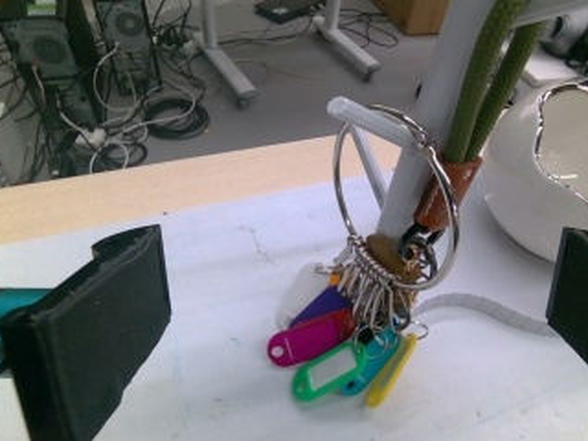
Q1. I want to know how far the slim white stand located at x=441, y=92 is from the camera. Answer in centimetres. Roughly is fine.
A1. 14

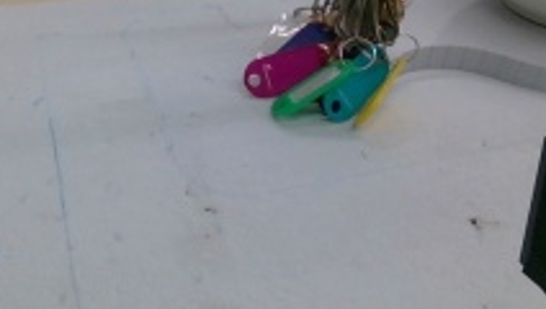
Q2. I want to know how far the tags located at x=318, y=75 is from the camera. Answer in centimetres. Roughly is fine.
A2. 29

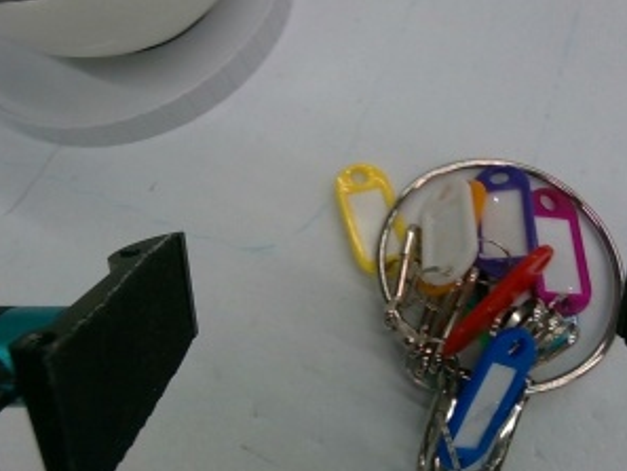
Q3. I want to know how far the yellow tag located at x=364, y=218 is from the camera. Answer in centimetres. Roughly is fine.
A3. 18

